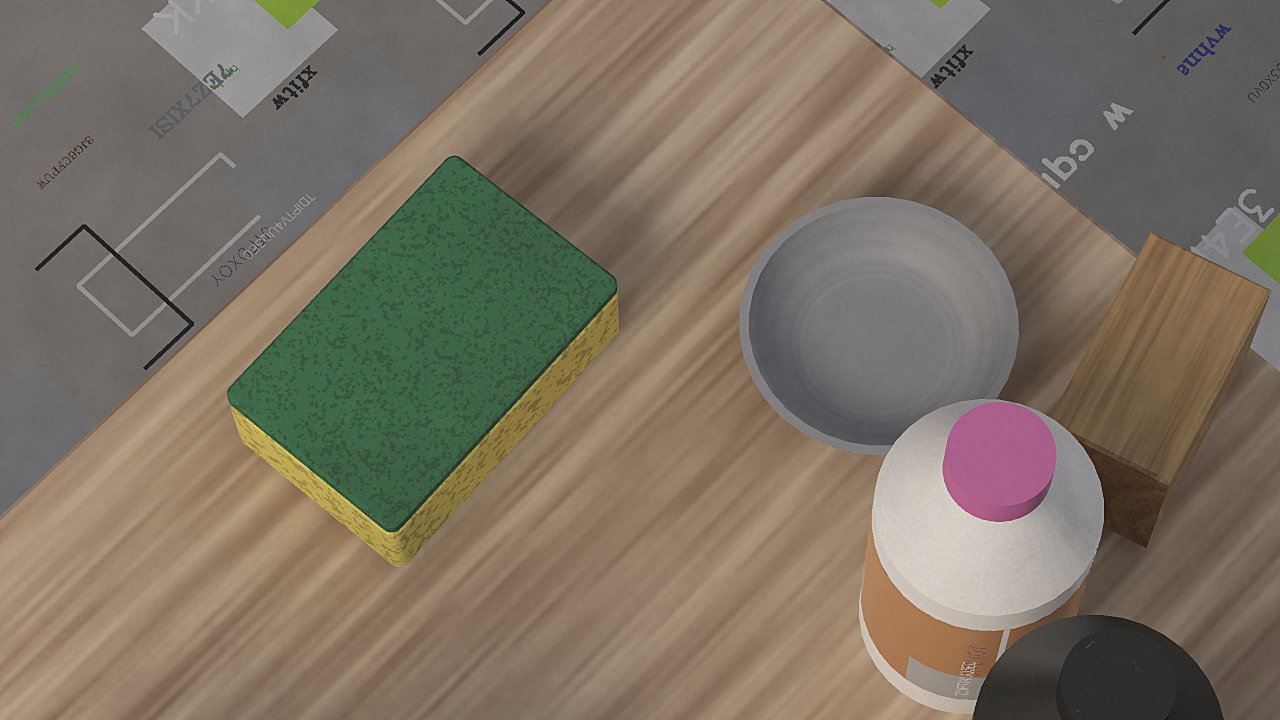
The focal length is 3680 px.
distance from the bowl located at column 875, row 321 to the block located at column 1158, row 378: 10.5 cm.
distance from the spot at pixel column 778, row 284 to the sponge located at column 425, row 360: 11.7 cm.
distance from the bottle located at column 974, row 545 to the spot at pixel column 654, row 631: 14.5 cm.
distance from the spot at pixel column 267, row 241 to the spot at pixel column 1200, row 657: 99.4 cm.
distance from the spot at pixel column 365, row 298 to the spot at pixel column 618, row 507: 10.1 cm.
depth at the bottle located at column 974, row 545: 100.8 cm.
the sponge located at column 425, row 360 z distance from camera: 111.3 cm.
